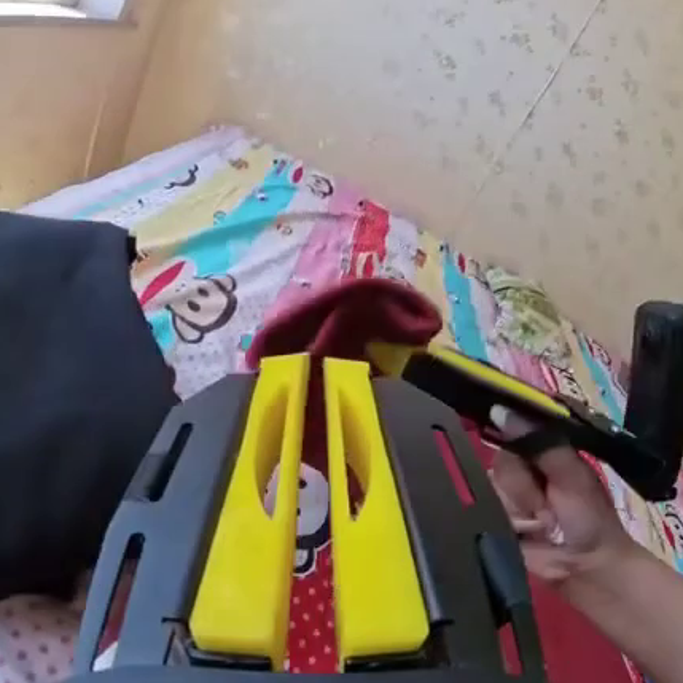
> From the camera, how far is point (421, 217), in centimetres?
Roughly 167.3 centimetres
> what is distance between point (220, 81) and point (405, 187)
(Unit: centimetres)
Roughly 80.1 centimetres
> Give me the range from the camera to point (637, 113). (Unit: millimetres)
Roughly 1327 millimetres
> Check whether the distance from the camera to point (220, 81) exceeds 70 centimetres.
Yes
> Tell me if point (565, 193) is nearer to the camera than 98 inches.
Yes
